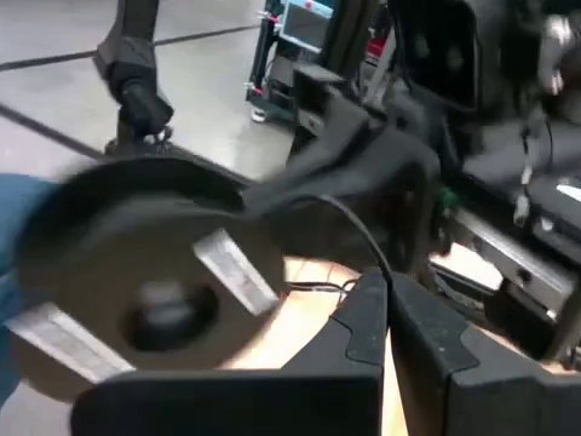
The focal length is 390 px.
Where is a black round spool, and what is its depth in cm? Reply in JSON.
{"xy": [113, 230], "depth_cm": 10.5}
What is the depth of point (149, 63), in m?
0.499
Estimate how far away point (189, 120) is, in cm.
222.5
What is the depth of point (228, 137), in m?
2.233
